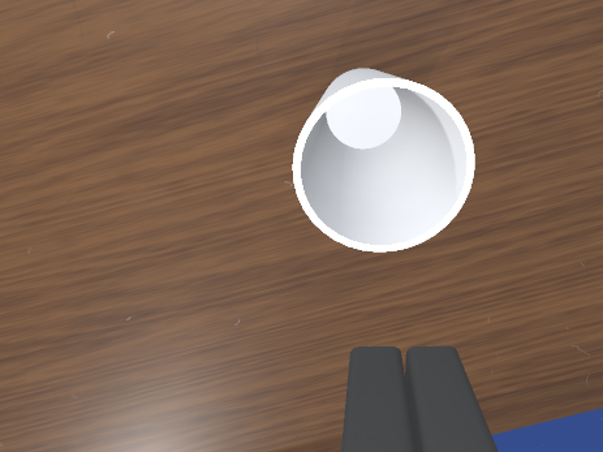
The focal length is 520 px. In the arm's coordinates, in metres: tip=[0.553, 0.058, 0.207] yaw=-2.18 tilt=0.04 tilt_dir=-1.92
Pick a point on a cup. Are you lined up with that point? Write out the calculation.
Cup: at (382, 162)
Going straight down, the gripper lands at: (349, 129)
Error right in the picture ≈ 0.016 m
Error up in the picture ≈ -0.013 m
Picture right, in the arm's axes = (cos(yaw), sin(yaw)) = (cos(-2.18), sin(-2.18)) = (-0.572, -0.820)
Picture up, in the arm's axes = (-sin(yaw), cos(yaw)) = (0.820, -0.572)
Move = error right * picture right + error up * picture up = 0.016 * (-0.572, -0.820) + (-0.013) * (0.820, -0.572) = (-0.020, -0.006) m
Target = tip + move = (0.553, 0.058) + (-0.020, -0.006) = (0.533, 0.052) m
Distance to move = sqrt((-0.020)^2 + (-0.006)^2) = 0.021 m
Lined up (within 0.02 m)? 0.021 >= 0.02, so no
